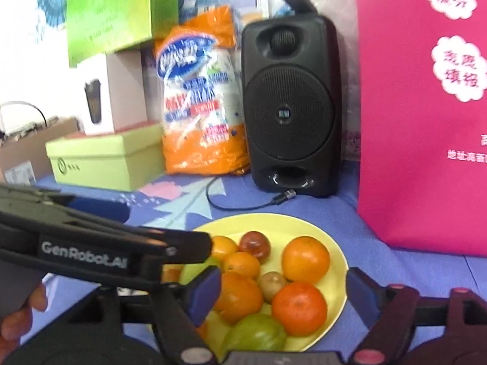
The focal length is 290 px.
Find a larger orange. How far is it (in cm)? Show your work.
Pixel: (304, 257)
Edge pixels: (281, 256), (330, 262)
Span in the image = sqrt((330 - 281)^2 + (262 - 256)^2) = 49 px
Physical span: about 4.0 cm
Depth = focal length * physical span / span in the image = 290 * 4.0 / 49 = 23.7 cm
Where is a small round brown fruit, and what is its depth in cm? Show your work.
Pixel: (253, 243)
Edge pixels: (242, 236), (270, 253)
Span in the image = sqrt((270 - 242)^2 + (253 - 236)^2) = 33 px
Physical span: about 3.1 cm
Depth = focal length * physical span / span in the image = 290 * 3.1 / 33 = 27.2 cm
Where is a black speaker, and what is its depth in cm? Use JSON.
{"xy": [291, 63], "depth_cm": 31.6}
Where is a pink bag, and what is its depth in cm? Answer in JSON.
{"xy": [477, 125], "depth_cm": 23.8}
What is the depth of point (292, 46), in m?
0.313
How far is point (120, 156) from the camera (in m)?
0.408
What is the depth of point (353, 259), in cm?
26.8
